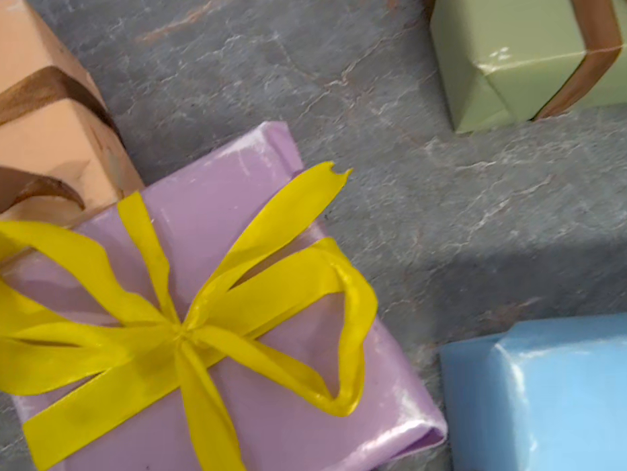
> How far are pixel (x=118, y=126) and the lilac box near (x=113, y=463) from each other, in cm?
Looks like 19.1 centimeters.
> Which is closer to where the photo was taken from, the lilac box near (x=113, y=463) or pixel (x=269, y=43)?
Going with the lilac box near (x=113, y=463).
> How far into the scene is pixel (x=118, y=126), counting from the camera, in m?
Pixel (x=118, y=126) sits about 0.280 meters away.
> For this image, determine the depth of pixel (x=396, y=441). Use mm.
That's 160 millimeters.
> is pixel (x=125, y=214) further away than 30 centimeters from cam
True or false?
False.
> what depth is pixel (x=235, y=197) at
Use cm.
Its depth is about 18.5 centimeters.
